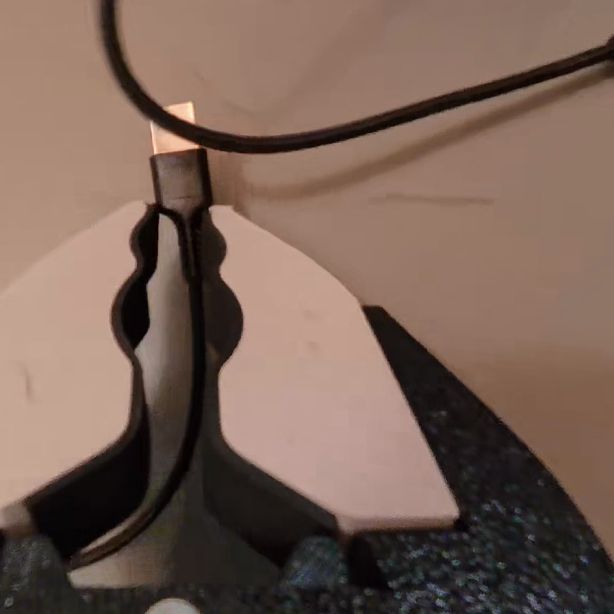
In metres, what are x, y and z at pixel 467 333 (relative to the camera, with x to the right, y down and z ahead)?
(0.040, 0.006, 0.161)

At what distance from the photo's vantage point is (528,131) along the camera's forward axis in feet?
0.559

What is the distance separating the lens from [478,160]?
6.62 inches

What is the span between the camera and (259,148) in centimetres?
15.8

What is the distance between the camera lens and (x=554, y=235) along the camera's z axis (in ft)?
0.546

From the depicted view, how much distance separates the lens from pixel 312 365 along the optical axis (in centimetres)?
8.6

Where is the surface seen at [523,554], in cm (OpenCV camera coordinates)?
(2.2, 2.6, 6.9)

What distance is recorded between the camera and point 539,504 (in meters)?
0.074

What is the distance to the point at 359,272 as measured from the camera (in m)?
0.161

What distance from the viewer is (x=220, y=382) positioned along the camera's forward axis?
80mm

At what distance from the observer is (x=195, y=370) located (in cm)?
15.2
